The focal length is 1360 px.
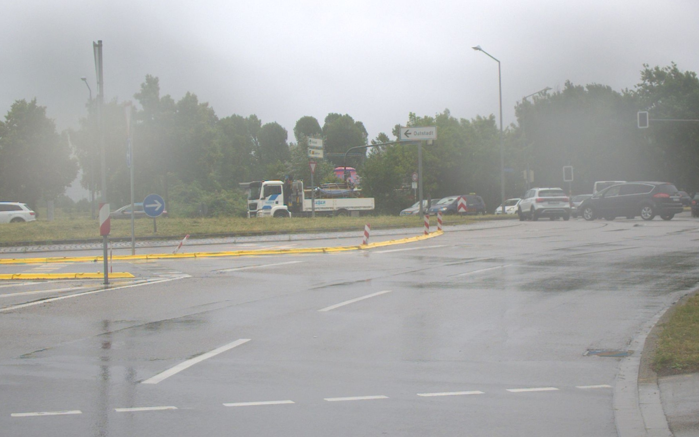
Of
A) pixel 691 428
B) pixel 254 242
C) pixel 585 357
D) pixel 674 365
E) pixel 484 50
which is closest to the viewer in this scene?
pixel 691 428

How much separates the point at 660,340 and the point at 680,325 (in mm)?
1454

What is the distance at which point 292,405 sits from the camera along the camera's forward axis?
9472 mm

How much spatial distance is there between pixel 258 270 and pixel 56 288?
12.8ft

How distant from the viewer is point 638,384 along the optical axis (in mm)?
10784

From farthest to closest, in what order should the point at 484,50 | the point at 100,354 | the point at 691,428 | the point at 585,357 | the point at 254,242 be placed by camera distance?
the point at 484,50 → the point at 254,242 → the point at 100,354 → the point at 585,357 → the point at 691,428

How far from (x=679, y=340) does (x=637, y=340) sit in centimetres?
129

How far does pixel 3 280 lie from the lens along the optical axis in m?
21.7

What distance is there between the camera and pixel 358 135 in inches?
1797

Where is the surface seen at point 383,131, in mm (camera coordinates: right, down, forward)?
(1147, -2922, 46089)

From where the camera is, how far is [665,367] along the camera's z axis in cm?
1107

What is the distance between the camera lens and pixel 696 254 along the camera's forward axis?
874 centimetres

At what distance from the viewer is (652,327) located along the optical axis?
14.4 meters

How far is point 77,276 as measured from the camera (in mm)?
21957

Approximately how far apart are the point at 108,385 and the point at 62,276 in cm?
218

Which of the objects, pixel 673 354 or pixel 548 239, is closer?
pixel 673 354

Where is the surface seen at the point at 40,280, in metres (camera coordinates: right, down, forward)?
(-4.97, 0.98, 21.75)

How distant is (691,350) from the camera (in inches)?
457

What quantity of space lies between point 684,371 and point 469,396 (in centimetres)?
187

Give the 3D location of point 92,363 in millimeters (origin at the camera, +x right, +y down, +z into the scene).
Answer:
(-3914, 2201, 20662)

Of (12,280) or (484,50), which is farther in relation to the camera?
(484,50)

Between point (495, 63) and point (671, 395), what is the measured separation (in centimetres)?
3592

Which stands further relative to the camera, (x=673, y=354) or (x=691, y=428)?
(x=673, y=354)
